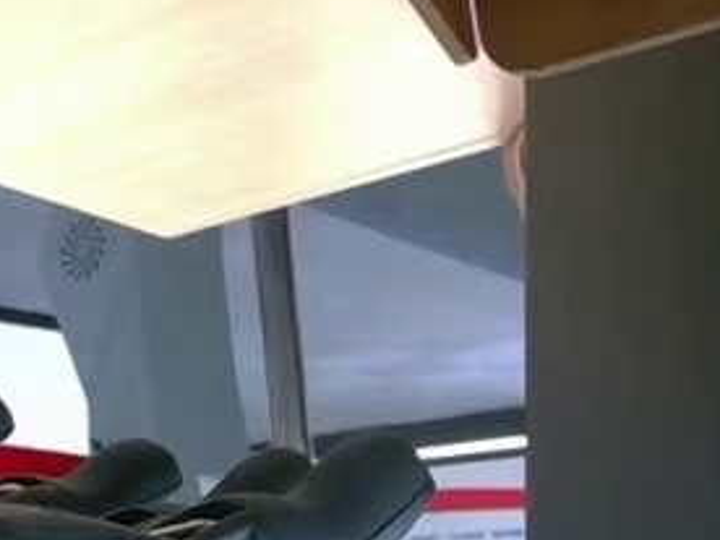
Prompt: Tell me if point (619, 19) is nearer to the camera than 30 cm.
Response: yes

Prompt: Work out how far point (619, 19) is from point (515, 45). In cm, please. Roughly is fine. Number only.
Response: 2

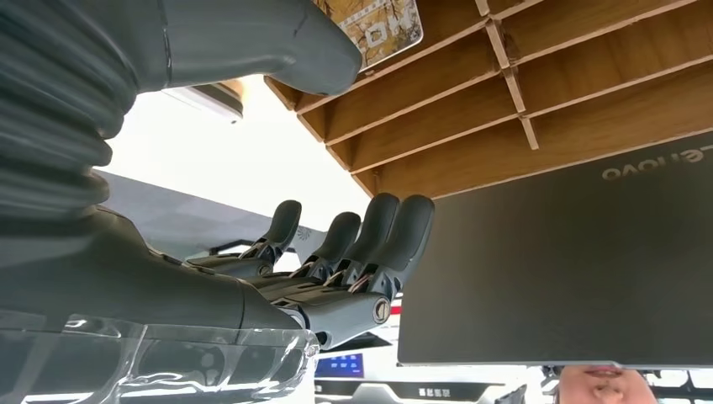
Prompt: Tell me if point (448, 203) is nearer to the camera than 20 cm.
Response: no

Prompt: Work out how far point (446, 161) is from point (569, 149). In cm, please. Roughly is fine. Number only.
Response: 6

